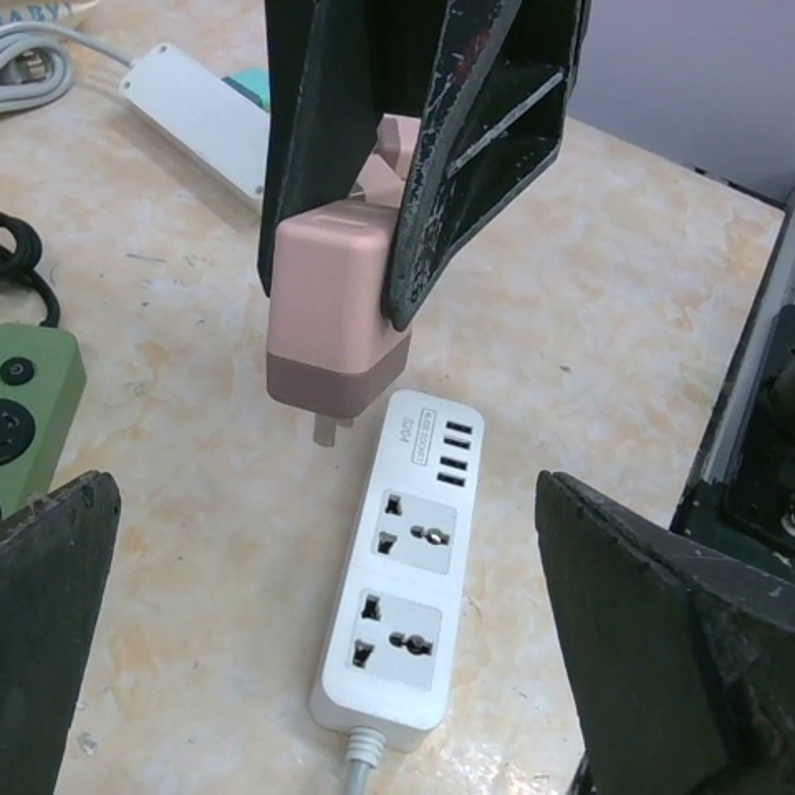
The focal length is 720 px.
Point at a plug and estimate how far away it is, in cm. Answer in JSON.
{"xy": [335, 355], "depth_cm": 16.5}
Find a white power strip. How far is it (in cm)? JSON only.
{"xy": [378, 699], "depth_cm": 26.3}
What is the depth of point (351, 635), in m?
0.277
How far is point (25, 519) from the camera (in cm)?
11.4
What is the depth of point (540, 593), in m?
0.333
